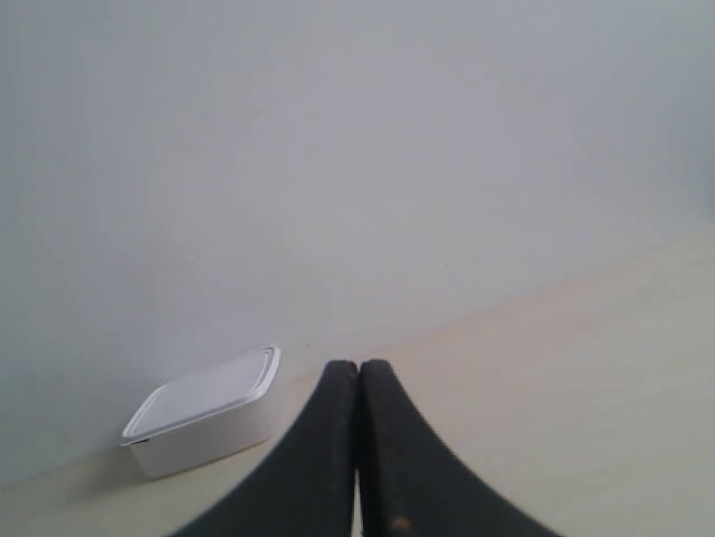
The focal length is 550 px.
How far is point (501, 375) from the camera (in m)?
0.584
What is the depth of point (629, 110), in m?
0.647
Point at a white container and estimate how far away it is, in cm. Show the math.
Pixel: (212, 413)
Opposite edges: (122, 444), (278, 391)
Size in the image = √((278 - 122)² + (444 - 391)²) = 165 px
True size ≈ 18.7 cm
Distance = focal length · true size / size in the image = 550 · 18.7 / 165 = 62.3 cm
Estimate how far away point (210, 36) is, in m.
0.595
